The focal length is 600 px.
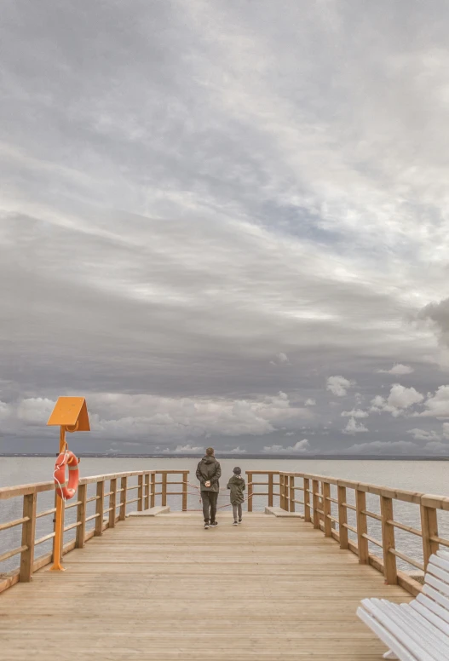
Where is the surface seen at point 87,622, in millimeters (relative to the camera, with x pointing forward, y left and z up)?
(5023, 1143, -2432)

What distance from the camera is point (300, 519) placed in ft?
43.6

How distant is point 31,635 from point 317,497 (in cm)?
747

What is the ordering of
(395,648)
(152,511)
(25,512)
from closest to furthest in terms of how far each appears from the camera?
1. (395,648)
2. (25,512)
3. (152,511)

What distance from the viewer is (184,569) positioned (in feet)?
24.2

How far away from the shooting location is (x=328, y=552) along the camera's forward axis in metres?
8.60

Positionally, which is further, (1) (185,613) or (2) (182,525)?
(2) (182,525)

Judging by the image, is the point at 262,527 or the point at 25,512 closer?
the point at 25,512

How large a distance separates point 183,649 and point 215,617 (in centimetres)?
93

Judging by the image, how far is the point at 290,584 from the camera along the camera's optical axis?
6.53 metres

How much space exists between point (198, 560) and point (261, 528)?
392cm

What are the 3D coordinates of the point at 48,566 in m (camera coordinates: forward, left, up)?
(7.24, 2.11, -2.84)

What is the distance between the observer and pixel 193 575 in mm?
7008

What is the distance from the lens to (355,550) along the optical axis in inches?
331

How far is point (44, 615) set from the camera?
5199 millimetres

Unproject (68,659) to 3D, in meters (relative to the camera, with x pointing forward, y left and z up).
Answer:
(4.13, 1.07, -2.26)

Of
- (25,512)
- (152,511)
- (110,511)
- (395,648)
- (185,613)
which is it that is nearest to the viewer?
(395,648)

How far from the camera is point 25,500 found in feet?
21.3

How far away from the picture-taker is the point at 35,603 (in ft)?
18.3

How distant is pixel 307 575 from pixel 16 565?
36.0 meters

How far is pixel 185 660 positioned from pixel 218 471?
8.05 metres

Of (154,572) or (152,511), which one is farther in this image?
(152,511)

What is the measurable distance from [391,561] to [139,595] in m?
2.68
